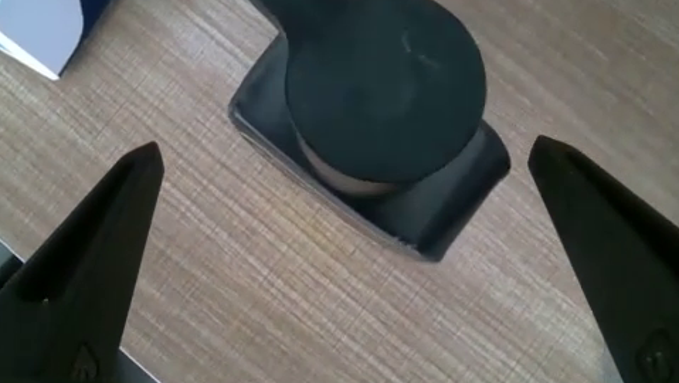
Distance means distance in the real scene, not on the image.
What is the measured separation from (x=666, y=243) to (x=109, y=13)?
23.1cm

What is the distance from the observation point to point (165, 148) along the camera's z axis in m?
0.21

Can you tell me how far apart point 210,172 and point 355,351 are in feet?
0.34

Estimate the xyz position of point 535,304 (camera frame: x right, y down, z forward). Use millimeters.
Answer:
(84, 49, 207)

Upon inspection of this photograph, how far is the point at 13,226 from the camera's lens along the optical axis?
0.666ft

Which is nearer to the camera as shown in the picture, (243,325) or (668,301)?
(668,301)

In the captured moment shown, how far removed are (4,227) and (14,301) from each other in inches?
6.61

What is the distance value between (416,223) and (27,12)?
0.17m

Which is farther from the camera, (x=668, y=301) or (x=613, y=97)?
(x=613, y=97)

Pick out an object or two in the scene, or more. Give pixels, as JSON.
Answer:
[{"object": "container", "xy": [380, 104]}]

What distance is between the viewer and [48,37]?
184mm

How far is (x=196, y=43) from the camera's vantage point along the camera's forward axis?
21.2 centimetres

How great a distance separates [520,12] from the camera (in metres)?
0.21

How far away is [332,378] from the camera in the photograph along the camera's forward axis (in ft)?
0.66

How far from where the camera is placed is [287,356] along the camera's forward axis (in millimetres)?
203

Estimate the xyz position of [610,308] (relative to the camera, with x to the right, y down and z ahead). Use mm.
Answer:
(54, 23, 97)

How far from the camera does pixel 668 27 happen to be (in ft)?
0.69
